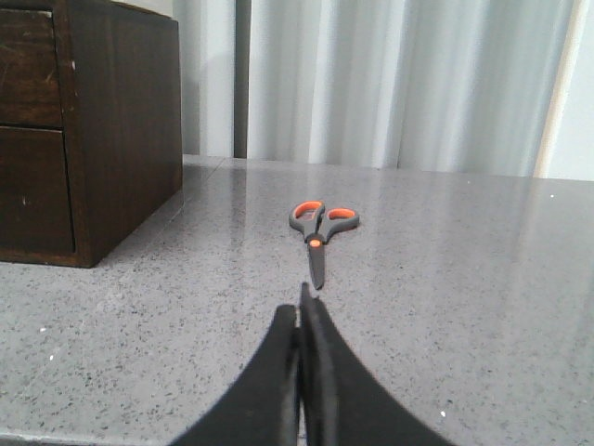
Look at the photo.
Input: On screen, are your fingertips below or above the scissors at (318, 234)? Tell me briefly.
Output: The fingertips appear below the scissors at (318, 234) in the photo.
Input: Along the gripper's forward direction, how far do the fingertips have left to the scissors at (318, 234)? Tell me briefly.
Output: 323 mm along the approach axis.
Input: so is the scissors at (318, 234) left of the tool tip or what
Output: No
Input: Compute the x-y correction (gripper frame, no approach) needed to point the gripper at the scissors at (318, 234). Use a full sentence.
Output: Move the gripper 19 mm to the right and 111 mm down.
